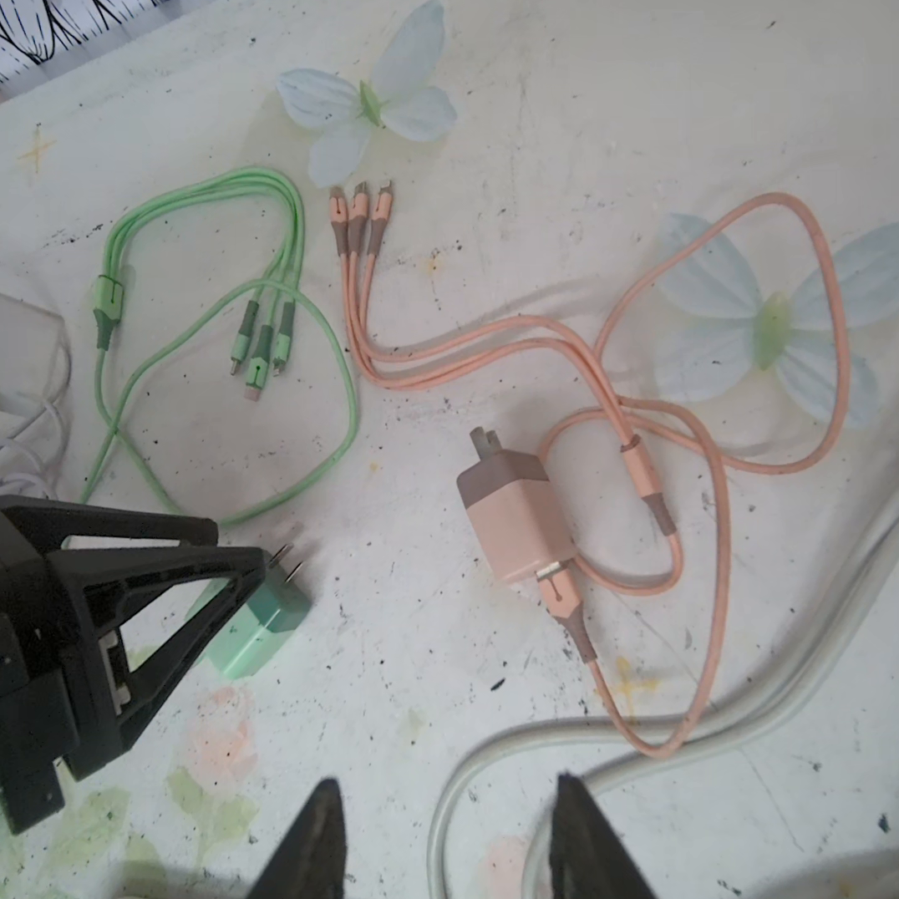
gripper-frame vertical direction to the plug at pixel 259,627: down
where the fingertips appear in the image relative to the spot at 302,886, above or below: above
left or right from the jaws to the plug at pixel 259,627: left
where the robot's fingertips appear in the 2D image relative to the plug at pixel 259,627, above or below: below
